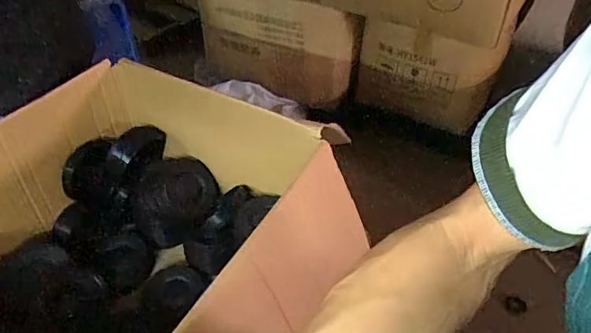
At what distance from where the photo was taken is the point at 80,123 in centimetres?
87.9

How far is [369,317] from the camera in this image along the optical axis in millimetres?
307

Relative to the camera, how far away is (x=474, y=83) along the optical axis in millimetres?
1665

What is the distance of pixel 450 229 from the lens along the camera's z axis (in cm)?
33.0

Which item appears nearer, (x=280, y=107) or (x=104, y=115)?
(x=104, y=115)

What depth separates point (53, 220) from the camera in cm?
90.3

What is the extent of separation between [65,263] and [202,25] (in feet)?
3.941

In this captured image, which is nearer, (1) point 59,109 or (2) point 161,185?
(1) point 59,109

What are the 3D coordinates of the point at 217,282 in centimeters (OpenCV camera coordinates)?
(-9.1, 13.5, 55.5)

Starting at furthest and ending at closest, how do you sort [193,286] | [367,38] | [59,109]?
[367,38] → [193,286] → [59,109]

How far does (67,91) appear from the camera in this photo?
835 millimetres

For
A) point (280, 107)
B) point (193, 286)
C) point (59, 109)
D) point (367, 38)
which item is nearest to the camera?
point (59, 109)

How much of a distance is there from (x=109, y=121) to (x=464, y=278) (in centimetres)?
76.6

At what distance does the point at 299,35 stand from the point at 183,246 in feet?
3.433

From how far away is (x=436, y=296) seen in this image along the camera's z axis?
32.1 cm

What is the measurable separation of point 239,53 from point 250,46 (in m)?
0.058

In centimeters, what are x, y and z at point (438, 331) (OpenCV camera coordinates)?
(9.6, 11.1, 31.9)

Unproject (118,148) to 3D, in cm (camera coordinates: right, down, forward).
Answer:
(-34.4, -3.4, 92.5)

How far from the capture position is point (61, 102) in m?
0.839

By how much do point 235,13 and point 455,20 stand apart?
781mm

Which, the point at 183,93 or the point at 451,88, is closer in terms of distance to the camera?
the point at 183,93

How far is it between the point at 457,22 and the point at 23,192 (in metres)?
1.302

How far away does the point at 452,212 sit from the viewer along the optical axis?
13.43 inches
